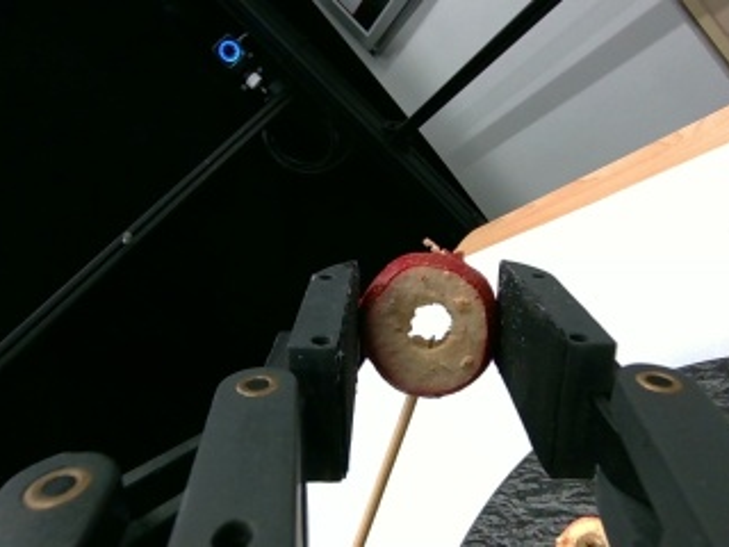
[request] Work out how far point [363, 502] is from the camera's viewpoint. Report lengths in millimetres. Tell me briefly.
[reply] The z-distance from the camera to point [363, 502] is 346 mm.
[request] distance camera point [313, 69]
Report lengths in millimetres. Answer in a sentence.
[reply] The distance from the camera to point [313, 69] comes out to 1338 mm.
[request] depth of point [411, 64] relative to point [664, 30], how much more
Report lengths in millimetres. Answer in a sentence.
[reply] The camera's distance to point [411, 64] is greater than its distance to point [664, 30] by 400 mm.
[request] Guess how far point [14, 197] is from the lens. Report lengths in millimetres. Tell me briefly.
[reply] The camera depth at point [14, 197] is 1088 mm.
